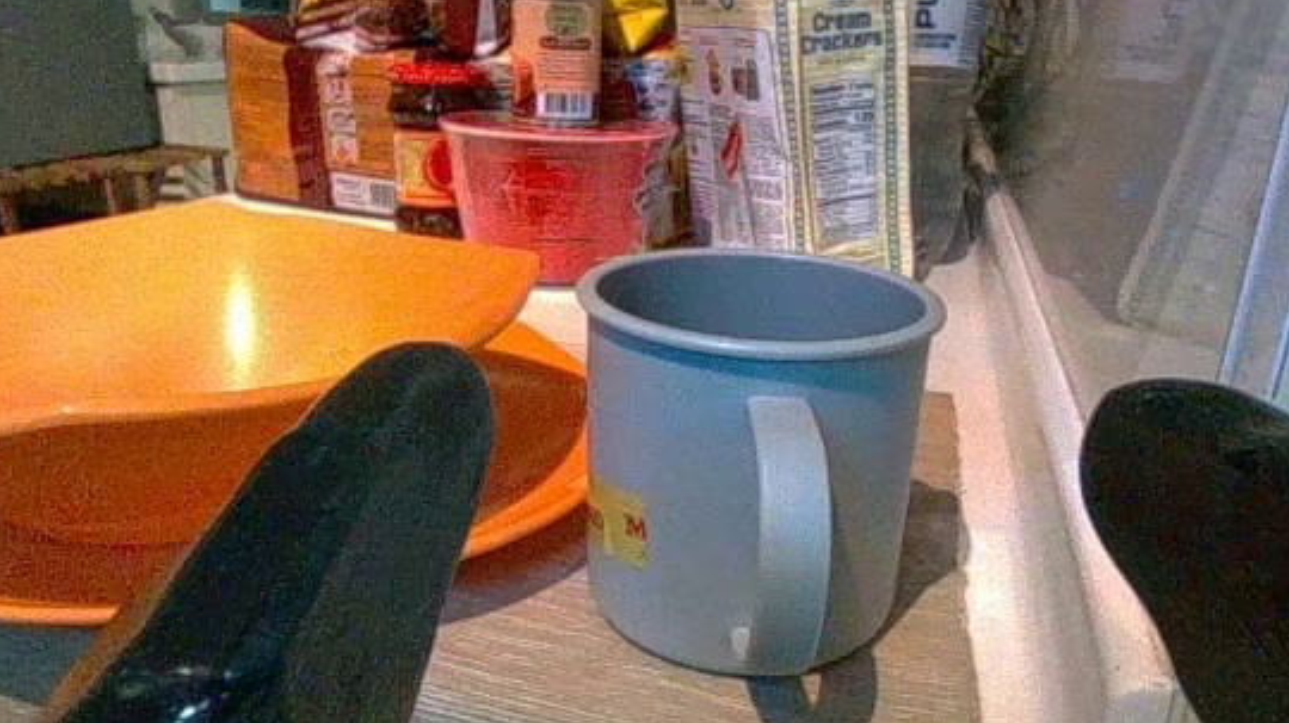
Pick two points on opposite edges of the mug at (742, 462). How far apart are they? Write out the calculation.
Real size: about 6.8 cm
Edge pixels: (590, 462), (913, 462)
Size in pixels = 913 - 590 = 323 px
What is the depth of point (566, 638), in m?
0.21
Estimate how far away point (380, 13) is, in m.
0.62
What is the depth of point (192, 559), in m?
0.06
